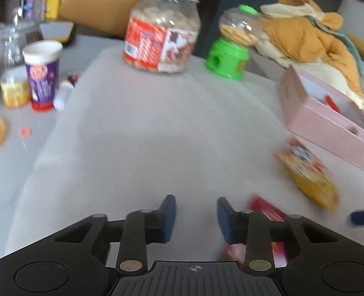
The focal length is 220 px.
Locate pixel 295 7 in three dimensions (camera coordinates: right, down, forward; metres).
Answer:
(0.665, -0.855, 0.989)

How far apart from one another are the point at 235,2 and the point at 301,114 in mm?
1397

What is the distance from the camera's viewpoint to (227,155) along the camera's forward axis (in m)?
0.233

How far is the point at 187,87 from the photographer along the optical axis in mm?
328

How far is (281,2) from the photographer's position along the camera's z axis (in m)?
1.208

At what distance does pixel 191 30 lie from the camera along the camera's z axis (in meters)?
0.308

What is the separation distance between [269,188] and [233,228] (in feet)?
0.442

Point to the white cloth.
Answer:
[136,146]

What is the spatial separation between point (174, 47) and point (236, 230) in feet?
0.949

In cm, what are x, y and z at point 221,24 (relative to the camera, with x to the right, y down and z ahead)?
(7.2, -23.1, 36.0)

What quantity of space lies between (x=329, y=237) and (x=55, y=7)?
10.175ft

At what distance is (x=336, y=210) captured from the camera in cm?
21.0

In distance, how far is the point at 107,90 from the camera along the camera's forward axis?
0.872 feet

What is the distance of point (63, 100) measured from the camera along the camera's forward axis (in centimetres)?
38.4

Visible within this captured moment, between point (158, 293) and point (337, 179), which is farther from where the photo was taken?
point (337, 179)

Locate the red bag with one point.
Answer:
(267, 212)

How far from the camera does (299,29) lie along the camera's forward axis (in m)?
0.875

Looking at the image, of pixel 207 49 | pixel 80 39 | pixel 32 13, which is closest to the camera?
pixel 80 39

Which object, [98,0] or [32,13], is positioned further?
[32,13]
